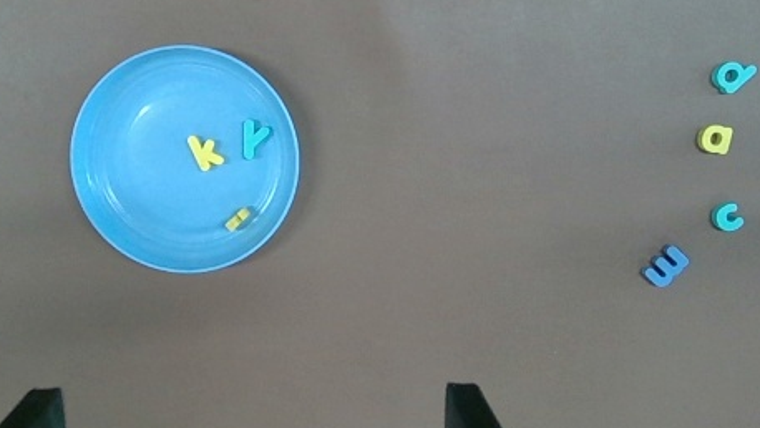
What is the remaining forward travel for the fingers to reach the blue plate @ (163, 209) in mm?
=> 410 mm forward.
How far left/right must the TCP travel to sit in line with the blue plate @ (163, 209) in mm?
=> Should be 111 mm to the left.
